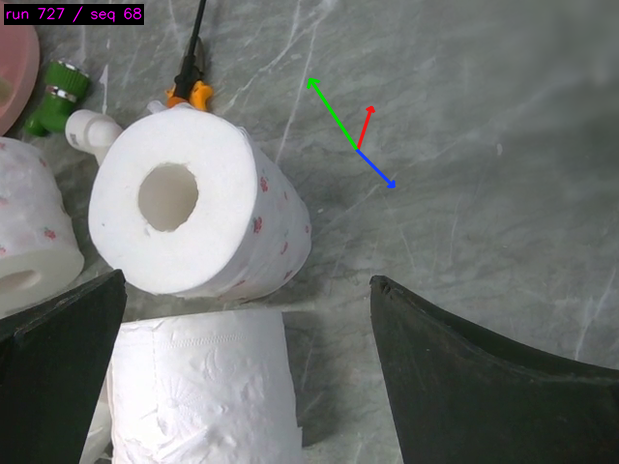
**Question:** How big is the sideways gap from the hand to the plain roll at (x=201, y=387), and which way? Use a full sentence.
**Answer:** The TCP must translate sideways to align with the plain roll at (x=201, y=387), by 2.5 centimeters left.

